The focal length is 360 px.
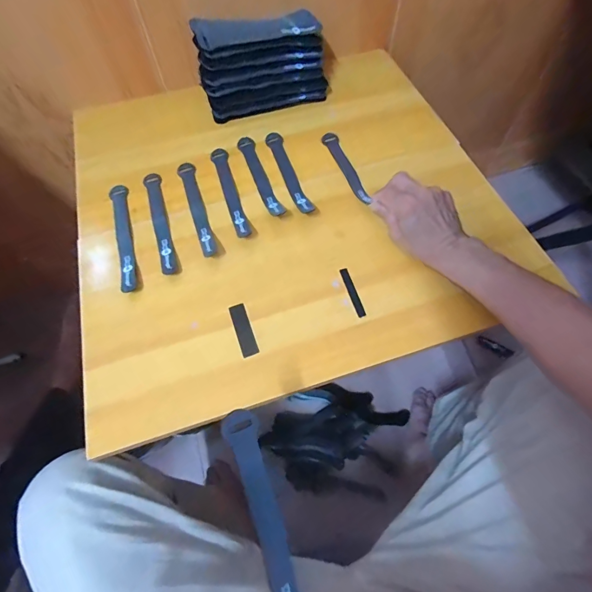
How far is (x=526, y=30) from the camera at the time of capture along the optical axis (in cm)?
72.8

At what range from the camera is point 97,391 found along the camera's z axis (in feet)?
1.320

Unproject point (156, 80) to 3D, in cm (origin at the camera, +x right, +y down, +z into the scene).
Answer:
(-24.6, -38.1, 64.1)

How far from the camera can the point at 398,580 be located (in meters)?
0.394

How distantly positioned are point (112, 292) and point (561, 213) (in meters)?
1.320

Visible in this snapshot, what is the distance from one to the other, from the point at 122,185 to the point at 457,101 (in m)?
0.932

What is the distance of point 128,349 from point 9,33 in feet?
1.757

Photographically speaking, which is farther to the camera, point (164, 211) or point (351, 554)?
point (351, 554)

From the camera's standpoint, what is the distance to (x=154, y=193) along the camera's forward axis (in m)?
0.552

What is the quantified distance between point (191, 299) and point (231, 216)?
0.454 feet

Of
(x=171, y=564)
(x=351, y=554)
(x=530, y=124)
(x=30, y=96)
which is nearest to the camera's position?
(x=171, y=564)

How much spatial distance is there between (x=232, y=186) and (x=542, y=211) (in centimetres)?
111.5

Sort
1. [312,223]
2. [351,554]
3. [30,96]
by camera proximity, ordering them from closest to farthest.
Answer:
[312,223] < [30,96] < [351,554]

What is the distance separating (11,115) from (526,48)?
1.006 m

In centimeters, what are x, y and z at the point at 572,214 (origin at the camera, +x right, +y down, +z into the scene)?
(87.7, -25.9, 114.4)

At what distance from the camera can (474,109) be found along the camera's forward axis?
1016 millimetres

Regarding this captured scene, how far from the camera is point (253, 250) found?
0.496m

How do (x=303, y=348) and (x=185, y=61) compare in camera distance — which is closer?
(x=303, y=348)

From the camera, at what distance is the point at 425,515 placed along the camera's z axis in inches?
17.70

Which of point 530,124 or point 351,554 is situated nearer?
point 351,554

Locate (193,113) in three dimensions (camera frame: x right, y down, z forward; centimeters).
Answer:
(-17.9, -31.8, 63.4)

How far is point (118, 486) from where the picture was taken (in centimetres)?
41.2

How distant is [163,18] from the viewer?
57.6 cm
